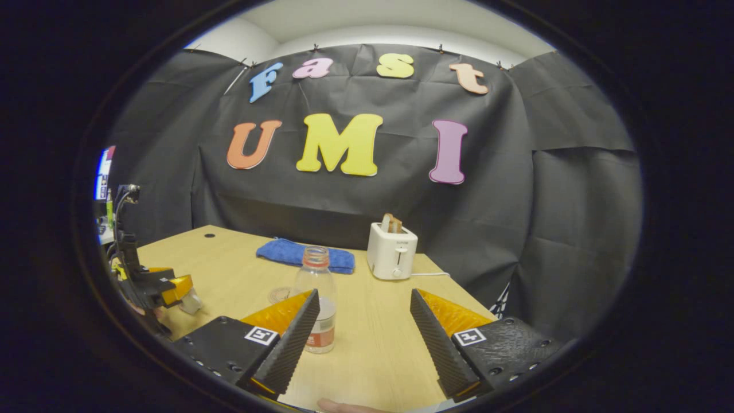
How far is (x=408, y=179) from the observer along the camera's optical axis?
71.5 centimetres

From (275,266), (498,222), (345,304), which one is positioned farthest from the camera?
(498,222)

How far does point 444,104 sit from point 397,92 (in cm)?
23.3

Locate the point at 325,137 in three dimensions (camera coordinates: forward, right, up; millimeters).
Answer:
(741, -185, 367)

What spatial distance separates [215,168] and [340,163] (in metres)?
0.804

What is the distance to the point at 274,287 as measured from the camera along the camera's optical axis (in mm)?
403

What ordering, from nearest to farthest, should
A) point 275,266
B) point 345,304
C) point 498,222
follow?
point 345,304 < point 275,266 < point 498,222

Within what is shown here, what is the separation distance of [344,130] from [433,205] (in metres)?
0.526

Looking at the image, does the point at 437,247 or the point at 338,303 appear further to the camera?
the point at 437,247

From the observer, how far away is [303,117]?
750mm

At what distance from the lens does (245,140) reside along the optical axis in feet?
2.575

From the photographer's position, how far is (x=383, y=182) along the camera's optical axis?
0.731 m

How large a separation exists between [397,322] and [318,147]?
0.777 meters

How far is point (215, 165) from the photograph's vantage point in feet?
2.572

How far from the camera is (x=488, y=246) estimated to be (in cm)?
64.1

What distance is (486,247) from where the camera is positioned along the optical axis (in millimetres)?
647

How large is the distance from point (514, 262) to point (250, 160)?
1.360m

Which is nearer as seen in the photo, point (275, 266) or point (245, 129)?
point (275, 266)

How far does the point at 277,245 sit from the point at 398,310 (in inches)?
19.65

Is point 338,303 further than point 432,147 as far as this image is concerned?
No

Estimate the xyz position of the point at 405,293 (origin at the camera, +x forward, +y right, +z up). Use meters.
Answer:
(0.463, 0.104, -0.261)

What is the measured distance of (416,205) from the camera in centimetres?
73.4

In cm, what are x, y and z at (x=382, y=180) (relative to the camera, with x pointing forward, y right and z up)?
(73.1, 6.0, 14.1)
